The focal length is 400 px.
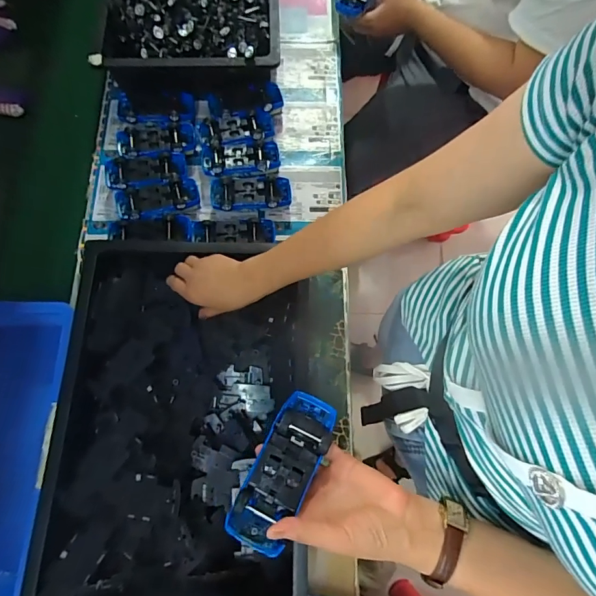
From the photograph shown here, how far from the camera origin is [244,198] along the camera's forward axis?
0.643 m

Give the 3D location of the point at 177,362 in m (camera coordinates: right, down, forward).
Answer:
(-0.171, 0.091, 0.566)

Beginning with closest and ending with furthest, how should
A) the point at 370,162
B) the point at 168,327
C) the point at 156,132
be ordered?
1. the point at 168,327
2. the point at 156,132
3. the point at 370,162

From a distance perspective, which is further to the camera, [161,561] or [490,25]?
[490,25]

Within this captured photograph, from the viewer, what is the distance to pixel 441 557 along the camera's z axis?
1.020 ft

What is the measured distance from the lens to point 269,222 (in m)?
0.648

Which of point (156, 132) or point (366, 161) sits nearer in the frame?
point (156, 132)

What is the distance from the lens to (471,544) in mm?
324

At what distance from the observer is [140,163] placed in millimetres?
660

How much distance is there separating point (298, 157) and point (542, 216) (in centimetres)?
53.1

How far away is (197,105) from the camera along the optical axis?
0.746 m

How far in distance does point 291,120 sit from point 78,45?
1.506 ft

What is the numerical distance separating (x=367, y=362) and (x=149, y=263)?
83.5cm

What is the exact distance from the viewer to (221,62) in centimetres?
66.3

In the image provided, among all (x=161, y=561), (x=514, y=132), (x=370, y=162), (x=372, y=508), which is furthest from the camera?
(x=370, y=162)

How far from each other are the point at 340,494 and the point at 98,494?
315 mm

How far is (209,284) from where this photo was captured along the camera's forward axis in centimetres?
50.4

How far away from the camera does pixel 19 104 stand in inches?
29.32

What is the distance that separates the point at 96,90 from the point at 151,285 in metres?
0.441

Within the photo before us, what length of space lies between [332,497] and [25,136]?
824mm

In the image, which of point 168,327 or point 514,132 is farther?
point 168,327

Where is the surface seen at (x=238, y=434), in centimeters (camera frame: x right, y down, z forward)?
(-7.7, 17.8, 51.6)

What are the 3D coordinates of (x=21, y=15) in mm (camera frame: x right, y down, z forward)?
(-577, -589, 830)
